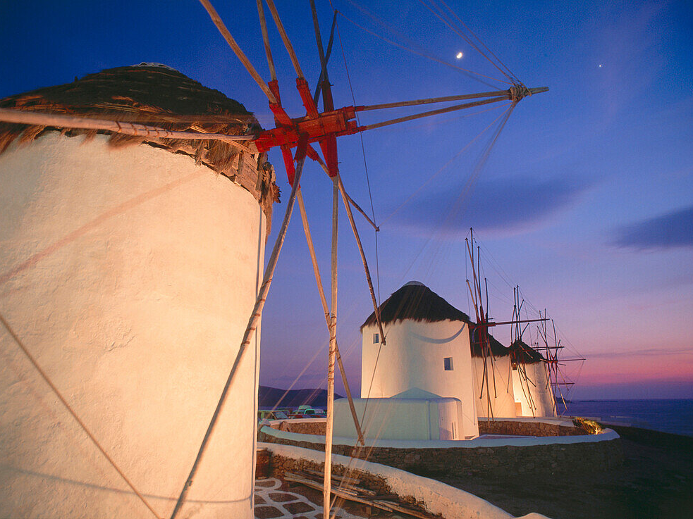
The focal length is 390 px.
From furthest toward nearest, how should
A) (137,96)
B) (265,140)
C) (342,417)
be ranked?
(342,417), (265,140), (137,96)

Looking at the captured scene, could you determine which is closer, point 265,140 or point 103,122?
point 103,122

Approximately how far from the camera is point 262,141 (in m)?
3.98

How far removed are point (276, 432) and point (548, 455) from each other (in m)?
6.75

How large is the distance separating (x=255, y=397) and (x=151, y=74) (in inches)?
133

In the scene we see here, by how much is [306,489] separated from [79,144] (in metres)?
6.55

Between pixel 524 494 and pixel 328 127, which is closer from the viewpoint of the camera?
pixel 328 127

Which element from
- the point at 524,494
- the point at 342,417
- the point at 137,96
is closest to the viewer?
the point at 137,96

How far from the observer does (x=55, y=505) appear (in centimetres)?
233

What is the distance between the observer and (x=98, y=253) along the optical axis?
2705 mm

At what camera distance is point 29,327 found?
98.0 inches

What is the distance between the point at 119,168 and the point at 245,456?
8.67 ft

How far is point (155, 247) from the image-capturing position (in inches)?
115

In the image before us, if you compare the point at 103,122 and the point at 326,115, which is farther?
the point at 326,115

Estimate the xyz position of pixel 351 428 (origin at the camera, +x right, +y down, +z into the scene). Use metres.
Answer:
(0.14, 5.02, 11.45)

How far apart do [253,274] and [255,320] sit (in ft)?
2.22

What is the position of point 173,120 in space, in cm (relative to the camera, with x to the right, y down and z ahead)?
(-142, -114, 313)

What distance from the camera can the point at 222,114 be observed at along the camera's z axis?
11.9ft

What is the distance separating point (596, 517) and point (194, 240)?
7.97m

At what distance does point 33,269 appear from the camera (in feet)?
8.40

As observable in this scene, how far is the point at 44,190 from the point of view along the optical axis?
2.71 metres

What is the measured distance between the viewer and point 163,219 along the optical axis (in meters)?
3.00

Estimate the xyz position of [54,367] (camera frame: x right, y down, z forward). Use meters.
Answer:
(-1.90, 0.71, 2.47)
